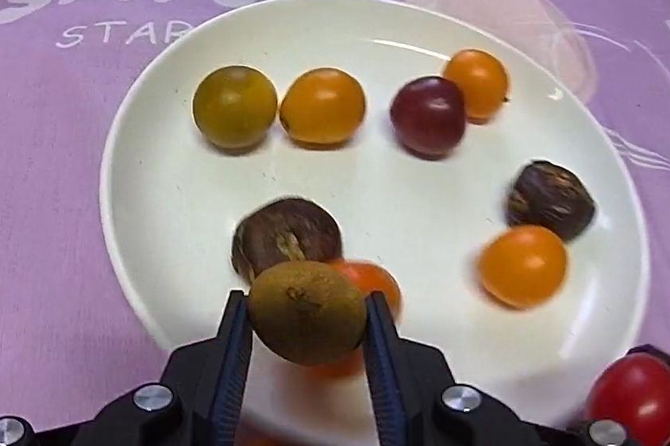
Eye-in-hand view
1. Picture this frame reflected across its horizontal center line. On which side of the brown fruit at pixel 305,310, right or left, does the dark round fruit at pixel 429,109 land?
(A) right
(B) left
A
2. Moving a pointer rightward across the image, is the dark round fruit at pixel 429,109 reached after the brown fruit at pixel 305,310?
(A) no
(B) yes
B
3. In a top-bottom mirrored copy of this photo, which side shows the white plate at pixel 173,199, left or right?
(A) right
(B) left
B
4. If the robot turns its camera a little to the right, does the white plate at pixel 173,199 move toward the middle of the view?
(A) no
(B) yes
A
